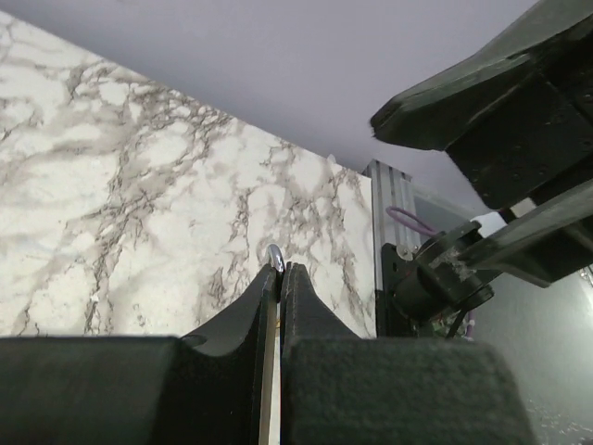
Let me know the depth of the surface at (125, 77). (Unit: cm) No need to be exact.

55 cm

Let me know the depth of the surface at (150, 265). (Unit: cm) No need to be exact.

38 cm

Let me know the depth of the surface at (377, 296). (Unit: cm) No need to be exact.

49 cm

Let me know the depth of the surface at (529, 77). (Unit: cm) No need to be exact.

14 cm

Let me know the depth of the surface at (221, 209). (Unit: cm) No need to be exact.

47 cm

